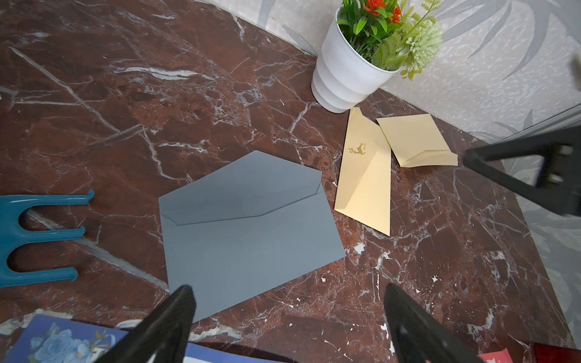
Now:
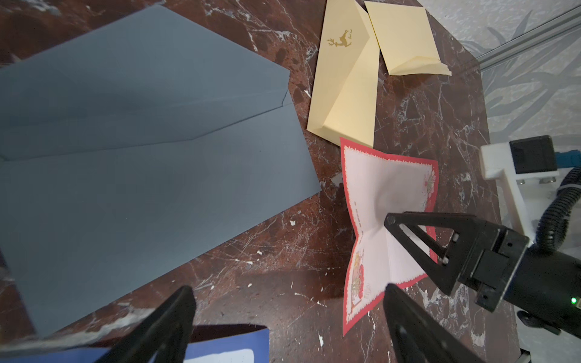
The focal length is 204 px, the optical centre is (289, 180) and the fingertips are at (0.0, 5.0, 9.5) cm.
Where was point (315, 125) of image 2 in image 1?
[340, 206]
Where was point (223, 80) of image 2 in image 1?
[280, 180]
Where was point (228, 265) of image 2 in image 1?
[277, 305]
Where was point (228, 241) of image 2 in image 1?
[277, 287]
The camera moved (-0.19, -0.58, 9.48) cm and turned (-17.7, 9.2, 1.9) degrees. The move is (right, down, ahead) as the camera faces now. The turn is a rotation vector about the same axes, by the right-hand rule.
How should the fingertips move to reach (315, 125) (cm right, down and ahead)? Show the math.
Match in image 1: (340, 206)
Lens distortion: small, but non-square pixels can throw off triangulation
Depth by eye ≈ 22.2 cm
Right of the camera ≈ 2.8 cm
Down from the camera ≈ -5.6 cm
From the fingertips = (right, down, depth) - fingertips = (2.8, -5.6, 22.2) - (0.0, 5.0, 9.5) = (2.8, -10.6, 12.7) cm
Between the fingers? no
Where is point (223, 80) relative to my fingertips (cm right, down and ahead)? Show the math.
Match in image 1: (280, 180)
Lens distortion: small, but non-square pixels can throw off triangulation
Depth by eye ≈ 17.5 cm
Right of the camera ≈ -5.7 cm
Down from the camera ≈ -8.0 cm
From the fingertips = (right, down, depth) - fingertips = (-5.7, -8.0, 17.5) - (0.0, 5.0, 9.5) = (-5.7, -13.0, 8.0) cm
Between the fingers? no
